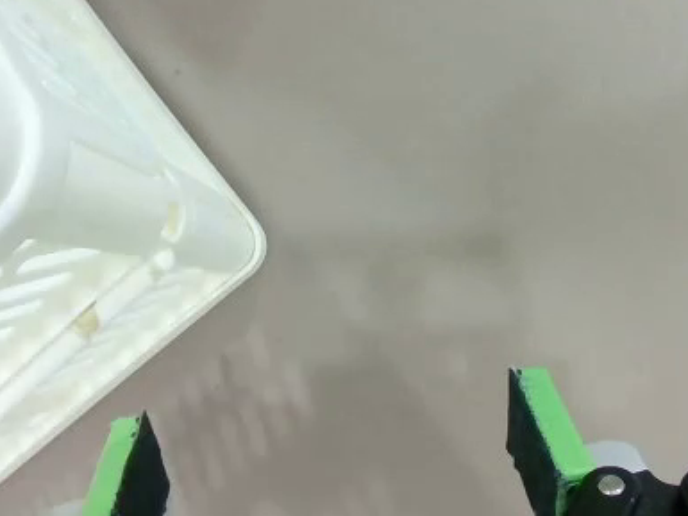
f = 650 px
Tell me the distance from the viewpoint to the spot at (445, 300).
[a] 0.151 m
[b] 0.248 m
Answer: [b] 0.248 m
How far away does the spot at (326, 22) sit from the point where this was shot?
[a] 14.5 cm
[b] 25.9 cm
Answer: [b] 25.9 cm
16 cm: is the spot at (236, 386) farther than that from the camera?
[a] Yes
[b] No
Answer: [a] Yes
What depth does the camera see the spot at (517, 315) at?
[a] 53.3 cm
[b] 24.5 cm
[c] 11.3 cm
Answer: [b] 24.5 cm
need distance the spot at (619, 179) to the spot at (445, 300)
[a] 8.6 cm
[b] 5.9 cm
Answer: [a] 8.6 cm
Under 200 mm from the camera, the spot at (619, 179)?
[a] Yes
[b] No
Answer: [b] No
